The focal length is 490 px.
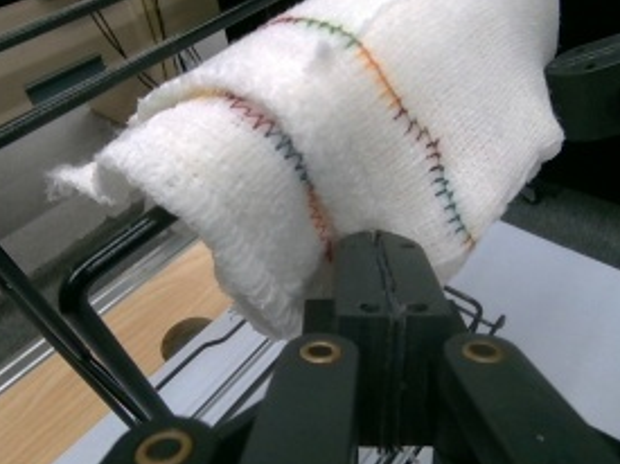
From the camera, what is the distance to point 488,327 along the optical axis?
362mm

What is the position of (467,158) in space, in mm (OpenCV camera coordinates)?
(39, -18, 119)

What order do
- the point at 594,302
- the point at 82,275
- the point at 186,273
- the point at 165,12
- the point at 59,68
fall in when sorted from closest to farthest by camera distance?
the point at 82,275
the point at 594,302
the point at 186,273
the point at 59,68
the point at 165,12

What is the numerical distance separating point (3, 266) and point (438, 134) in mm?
109

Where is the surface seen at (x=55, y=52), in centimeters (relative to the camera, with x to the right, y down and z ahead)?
(-61.8, -43.5, 121.2)

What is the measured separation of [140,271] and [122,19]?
2.161ft

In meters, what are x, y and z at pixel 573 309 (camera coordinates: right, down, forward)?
(0.203, 0.060, 0.368)

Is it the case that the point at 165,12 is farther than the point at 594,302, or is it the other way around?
the point at 165,12

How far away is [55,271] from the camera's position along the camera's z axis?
131.3 cm

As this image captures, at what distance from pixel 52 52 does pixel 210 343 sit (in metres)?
1.124

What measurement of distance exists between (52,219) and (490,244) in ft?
4.548

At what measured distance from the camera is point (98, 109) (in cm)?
183.9

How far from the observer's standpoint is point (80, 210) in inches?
58.30

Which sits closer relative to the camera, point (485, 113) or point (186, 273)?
point (485, 113)

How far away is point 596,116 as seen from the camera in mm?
137

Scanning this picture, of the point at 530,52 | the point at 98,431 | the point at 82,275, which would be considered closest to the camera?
the point at 82,275

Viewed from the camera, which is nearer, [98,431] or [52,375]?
[98,431]

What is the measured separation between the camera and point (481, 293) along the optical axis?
0.387 metres

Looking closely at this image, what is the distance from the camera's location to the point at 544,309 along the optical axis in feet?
1.215

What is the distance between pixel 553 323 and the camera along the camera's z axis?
36.1 cm

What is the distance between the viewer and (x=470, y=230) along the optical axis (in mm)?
112

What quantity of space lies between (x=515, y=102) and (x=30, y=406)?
1.306 feet

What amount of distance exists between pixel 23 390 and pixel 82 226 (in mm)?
1141
